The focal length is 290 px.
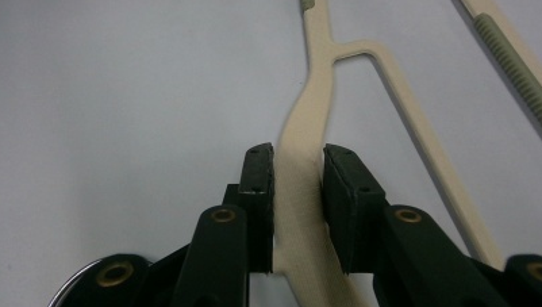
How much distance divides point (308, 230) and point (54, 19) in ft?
0.508

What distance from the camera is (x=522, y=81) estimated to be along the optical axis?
0.401ft

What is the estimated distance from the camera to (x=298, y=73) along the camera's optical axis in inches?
4.86

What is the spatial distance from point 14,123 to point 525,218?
20.3cm

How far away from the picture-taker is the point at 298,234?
8.4cm

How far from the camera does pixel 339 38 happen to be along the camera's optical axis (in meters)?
0.124

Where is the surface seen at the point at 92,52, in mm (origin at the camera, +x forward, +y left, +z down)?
(134, 82, -47)

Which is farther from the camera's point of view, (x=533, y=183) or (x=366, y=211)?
(x=533, y=183)

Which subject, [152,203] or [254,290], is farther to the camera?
[152,203]

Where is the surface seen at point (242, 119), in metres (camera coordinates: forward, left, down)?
(0.120, 0.012, -0.014)

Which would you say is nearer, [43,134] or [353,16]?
[43,134]

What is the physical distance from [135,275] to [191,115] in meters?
0.077

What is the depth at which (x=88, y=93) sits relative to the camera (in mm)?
126

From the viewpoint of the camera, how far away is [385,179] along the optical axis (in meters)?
0.097

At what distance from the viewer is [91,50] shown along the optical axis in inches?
5.30

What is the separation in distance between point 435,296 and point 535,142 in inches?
4.17

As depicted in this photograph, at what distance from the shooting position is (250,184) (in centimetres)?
7.4

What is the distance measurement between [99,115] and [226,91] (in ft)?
0.176

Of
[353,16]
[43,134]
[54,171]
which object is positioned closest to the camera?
[54,171]

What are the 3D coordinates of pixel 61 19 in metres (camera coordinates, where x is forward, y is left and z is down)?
(0.141, 0.101, -0.065)

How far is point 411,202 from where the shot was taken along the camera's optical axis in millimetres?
95

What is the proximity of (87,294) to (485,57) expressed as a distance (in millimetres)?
166

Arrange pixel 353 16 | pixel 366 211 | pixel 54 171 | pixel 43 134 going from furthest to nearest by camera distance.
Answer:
1. pixel 353 16
2. pixel 43 134
3. pixel 54 171
4. pixel 366 211
